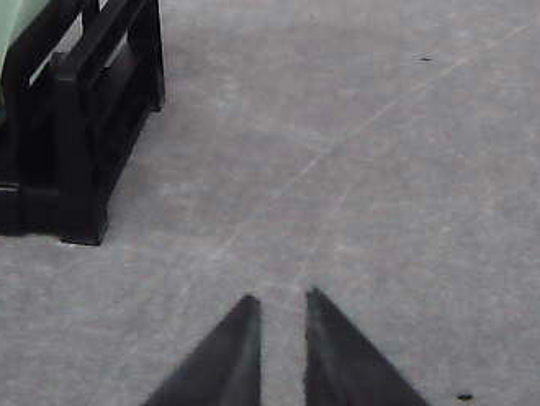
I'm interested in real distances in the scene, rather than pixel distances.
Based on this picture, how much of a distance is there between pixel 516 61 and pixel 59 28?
10.94 inches

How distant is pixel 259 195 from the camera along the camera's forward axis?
0.335m

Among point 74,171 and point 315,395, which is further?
point 74,171

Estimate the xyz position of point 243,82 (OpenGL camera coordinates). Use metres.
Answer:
(-0.015, 0.068, -0.417)

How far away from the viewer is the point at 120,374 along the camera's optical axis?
0.844 feet

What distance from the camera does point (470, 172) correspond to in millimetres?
354

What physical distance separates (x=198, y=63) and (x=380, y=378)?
0.358 metres

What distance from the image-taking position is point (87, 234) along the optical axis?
0.996 ft

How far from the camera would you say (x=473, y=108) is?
15.76 inches

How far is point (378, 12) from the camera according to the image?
500mm

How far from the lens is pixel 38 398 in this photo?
24.9cm

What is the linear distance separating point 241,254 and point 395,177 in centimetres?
9.0

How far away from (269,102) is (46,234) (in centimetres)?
14.5

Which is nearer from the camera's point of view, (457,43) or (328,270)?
(328,270)

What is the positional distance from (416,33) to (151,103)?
7.43 inches

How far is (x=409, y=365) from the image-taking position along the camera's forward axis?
26.3cm

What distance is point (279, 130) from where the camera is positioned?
1.243ft

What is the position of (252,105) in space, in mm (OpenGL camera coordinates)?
(-9, 53, -397)

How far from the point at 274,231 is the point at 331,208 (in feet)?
0.100

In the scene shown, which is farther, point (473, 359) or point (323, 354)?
point (473, 359)

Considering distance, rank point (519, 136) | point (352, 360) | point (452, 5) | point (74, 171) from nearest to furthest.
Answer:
point (352, 360) < point (74, 171) < point (519, 136) < point (452, 5)

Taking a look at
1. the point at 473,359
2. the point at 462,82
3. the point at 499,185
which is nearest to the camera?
the point at 473,359

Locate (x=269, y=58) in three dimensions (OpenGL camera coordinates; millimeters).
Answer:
(-1, 88, -442)
